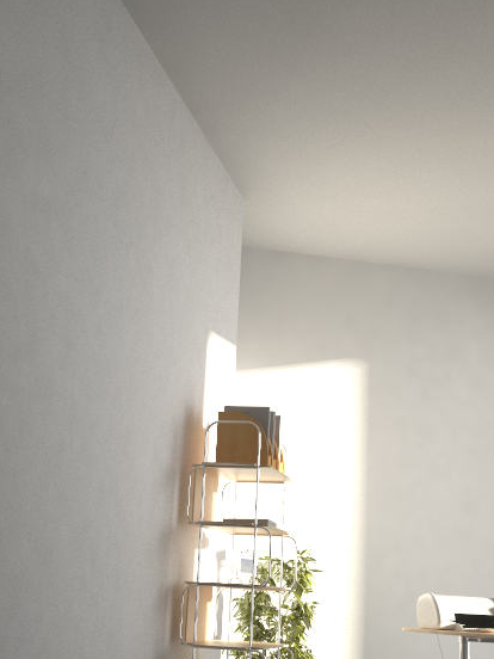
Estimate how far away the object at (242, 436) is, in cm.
481.9
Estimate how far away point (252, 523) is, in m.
4.845
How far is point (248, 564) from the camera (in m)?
4.681
